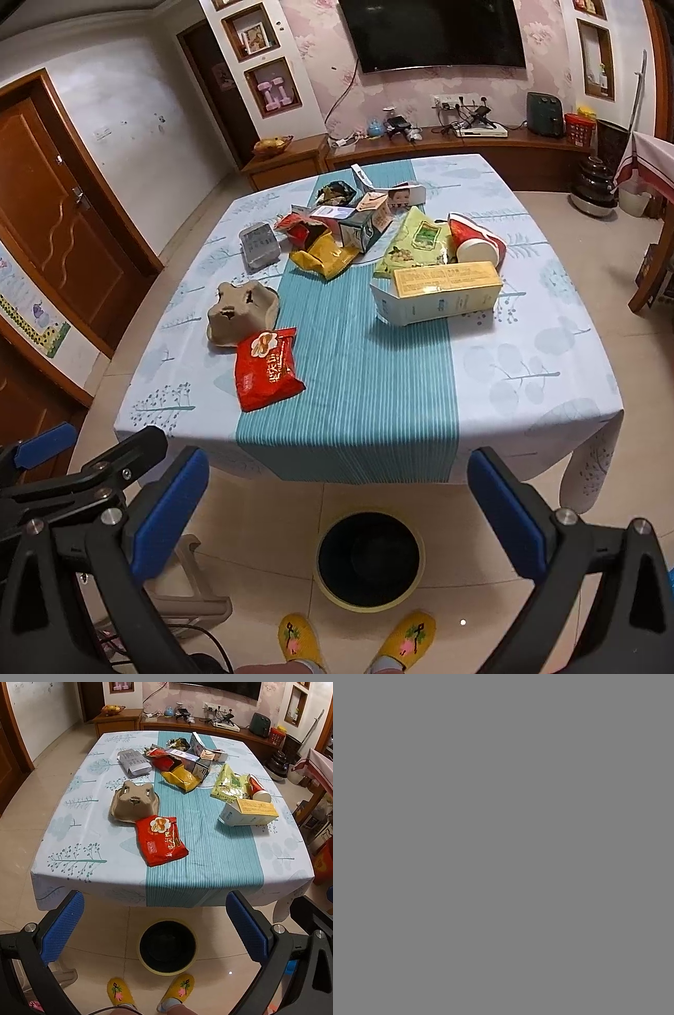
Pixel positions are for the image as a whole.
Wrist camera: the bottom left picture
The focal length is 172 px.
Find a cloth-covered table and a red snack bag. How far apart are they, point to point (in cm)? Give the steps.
Cloth-covered table: pixel (223, 856), depth ≈ 31.2 cm
Red snack bag: pixel (161, 840), depth ≈ 31.0 cm
Gap in the image plane ≈ 12.6 cm
Depth gap = 31.2 - 31.0 = 0.2 cm
Distance = √(gap in the image plane² + depth gap²) = √(12.6² + 0.2²) = 12.6 cm
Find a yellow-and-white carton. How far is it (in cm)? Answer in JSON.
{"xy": [248, 814], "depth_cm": 30.7}
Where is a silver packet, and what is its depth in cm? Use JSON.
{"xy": [134, 763], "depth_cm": 44.3}
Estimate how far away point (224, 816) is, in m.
0.343
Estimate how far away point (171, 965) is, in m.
0.607
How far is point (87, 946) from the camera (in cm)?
75.7
